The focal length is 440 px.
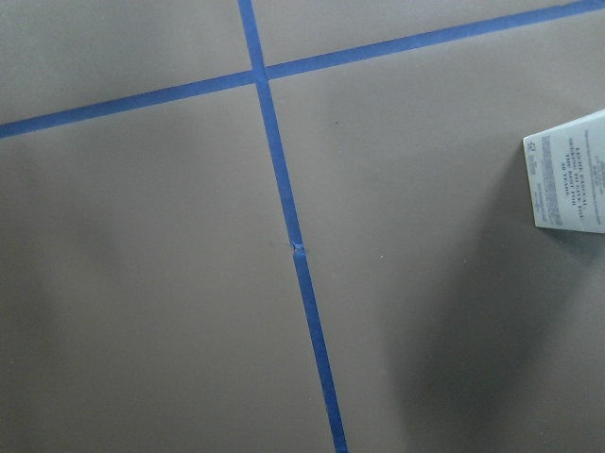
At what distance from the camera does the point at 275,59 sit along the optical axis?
0.329 meters

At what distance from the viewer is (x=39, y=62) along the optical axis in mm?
327

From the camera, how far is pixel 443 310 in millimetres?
343

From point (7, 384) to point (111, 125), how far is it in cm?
21.8

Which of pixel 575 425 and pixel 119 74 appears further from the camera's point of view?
pixel 575 425

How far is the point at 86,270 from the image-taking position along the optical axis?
33.7 centimetres

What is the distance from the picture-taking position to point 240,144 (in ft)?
1.091

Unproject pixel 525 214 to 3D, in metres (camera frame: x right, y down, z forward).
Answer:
(0.171, -0.011, 0.339)

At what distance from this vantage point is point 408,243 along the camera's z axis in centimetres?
33.9

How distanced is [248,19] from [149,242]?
0.601 feet

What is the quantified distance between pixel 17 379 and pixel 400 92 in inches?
14.56

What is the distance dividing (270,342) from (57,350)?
0.166 m

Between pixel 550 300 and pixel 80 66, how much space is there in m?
0.401

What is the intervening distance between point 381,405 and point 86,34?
0.362 metres

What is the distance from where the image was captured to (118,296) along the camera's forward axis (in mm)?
339

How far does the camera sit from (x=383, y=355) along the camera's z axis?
34.4 centimetres

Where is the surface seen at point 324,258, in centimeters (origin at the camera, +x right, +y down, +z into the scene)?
(1.7, 2.2, 33.9)

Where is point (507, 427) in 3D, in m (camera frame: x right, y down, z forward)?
(0.162, 0.159, 0.349)

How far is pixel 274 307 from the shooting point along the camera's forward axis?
0.341 m
